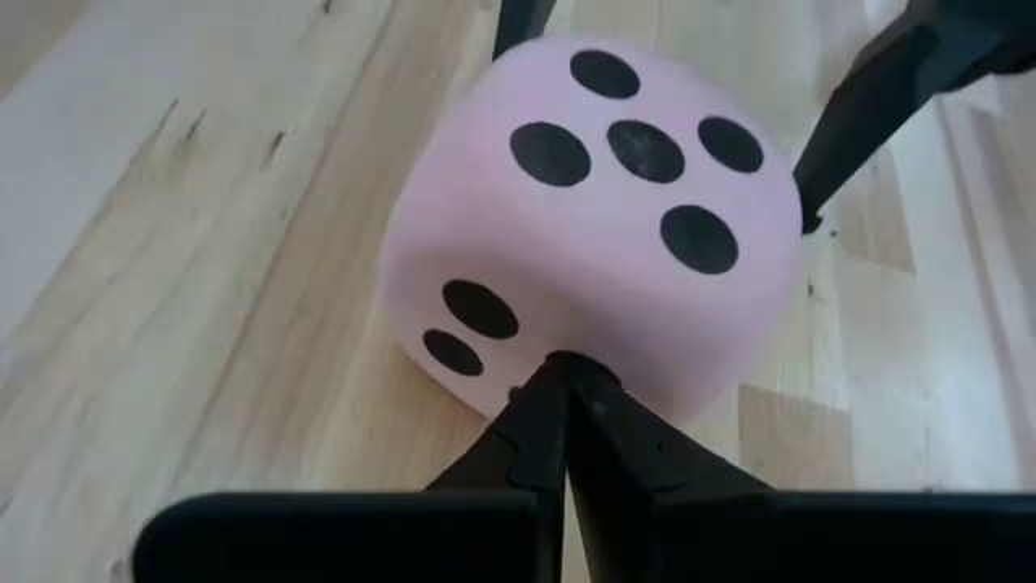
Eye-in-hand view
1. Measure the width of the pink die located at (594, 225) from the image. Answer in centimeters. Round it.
It measures about 8 centimeters.
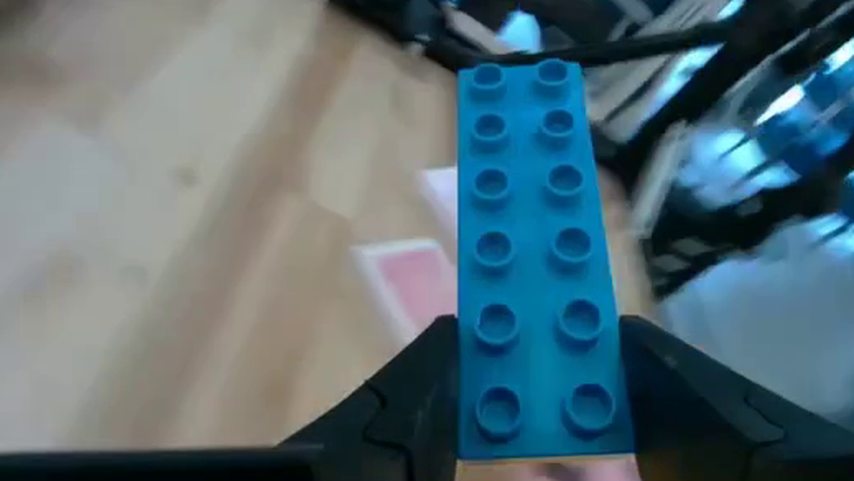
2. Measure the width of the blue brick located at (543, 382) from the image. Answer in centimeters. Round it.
It measures about 3 centimeters.
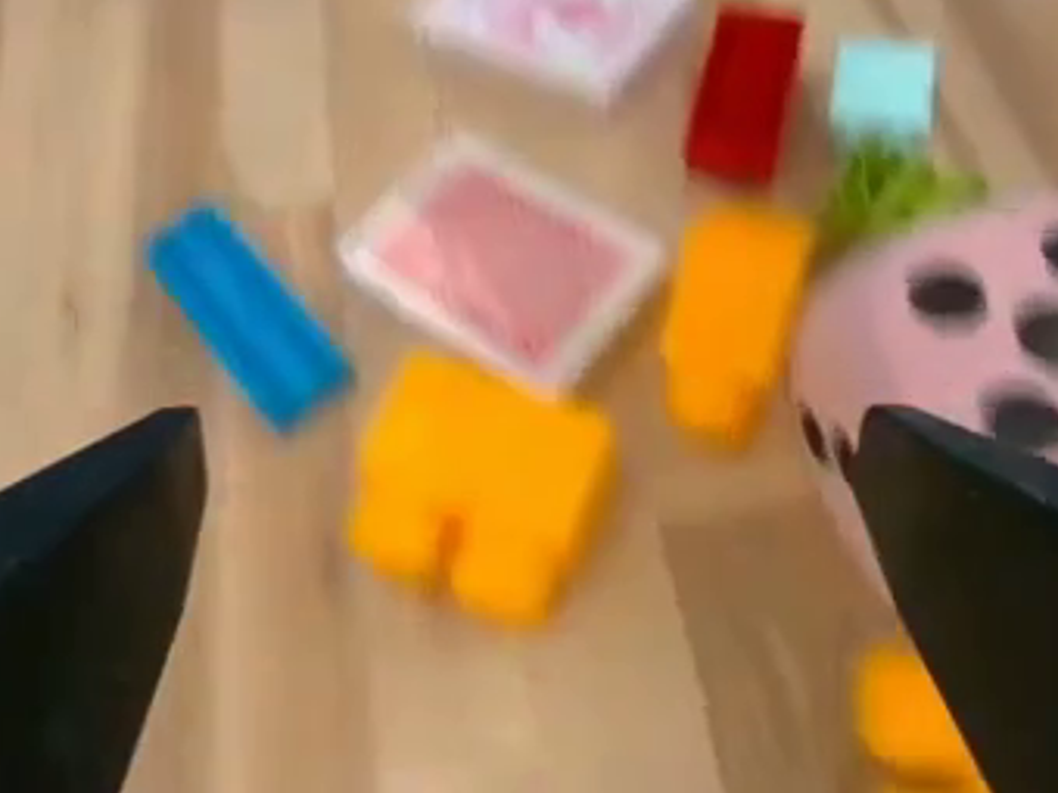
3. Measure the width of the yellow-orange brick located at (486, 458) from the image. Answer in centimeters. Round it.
It measures about 7 centimeters.
